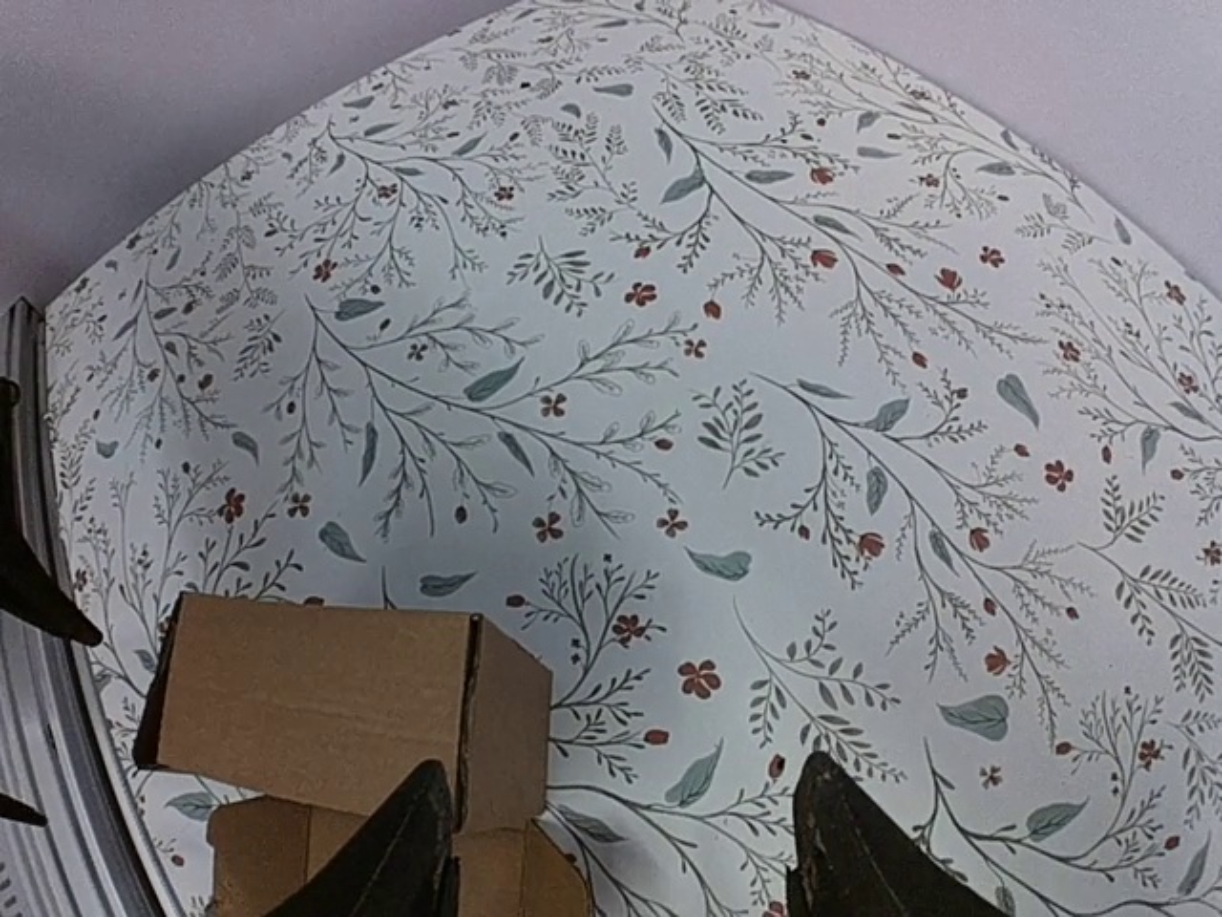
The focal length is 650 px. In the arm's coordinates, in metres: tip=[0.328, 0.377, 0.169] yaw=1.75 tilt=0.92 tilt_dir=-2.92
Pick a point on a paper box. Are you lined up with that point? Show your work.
Paper box: pixel (312, 705)
Where the gripper would land if lowered straight down: (647, 777)
Offset right in the picture: about -0.090 m
Offset up in the picture: about 0.017 m
Picture right, in the arm's axes = (cos(yaw), sin(yaw)) = (cos(1.75), sin(1.75)) = (-0.178, 0.984)
Picture up, in the arm's axes = (-sin(yaw), cos(yaw)) = (-0.984, -0.178)
Move = offset right * picture right + offset up * picture up = -0.090 * (-0.178, 0.984) + 0.017 * (-0.984, -0.178) = (-0.001, -0.092) m
Goal = tip + move = (0.328, 0.377) + (-0.001, -0.092) = (0.327, 0.285) m
Length of the move = sqrt((-0.001)^2 + (-0.092)^2) = 0.092 m
Lined up (within 0.02 m)? 0.092 >= 0.02, so no
